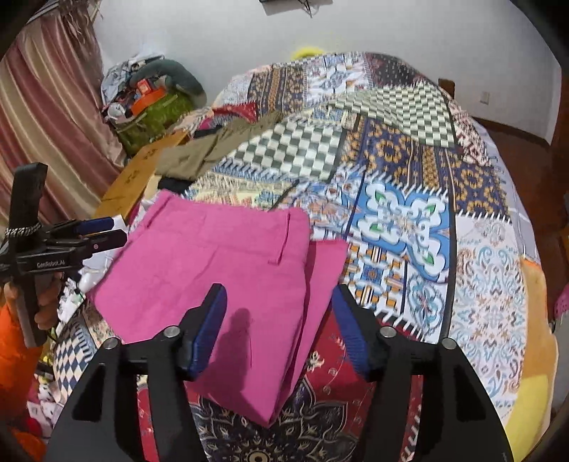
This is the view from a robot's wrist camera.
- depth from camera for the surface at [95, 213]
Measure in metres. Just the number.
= 0.650
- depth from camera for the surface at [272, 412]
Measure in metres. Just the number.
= 0.093
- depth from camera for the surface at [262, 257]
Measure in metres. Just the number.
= 0.166
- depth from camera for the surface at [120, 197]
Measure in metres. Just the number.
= 0.630
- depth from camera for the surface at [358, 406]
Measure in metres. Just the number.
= 0.101
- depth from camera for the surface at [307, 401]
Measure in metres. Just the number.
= 0.106
